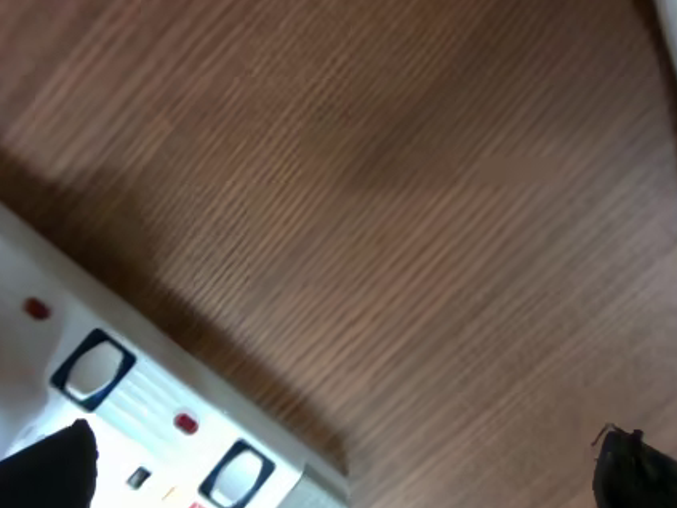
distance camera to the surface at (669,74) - 6.0 inches
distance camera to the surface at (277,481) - 6.4 inches
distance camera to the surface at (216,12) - 5.9 inches
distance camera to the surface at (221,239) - 6.5 inches
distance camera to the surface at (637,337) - 6.8 inches
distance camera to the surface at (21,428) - 5.0 inches
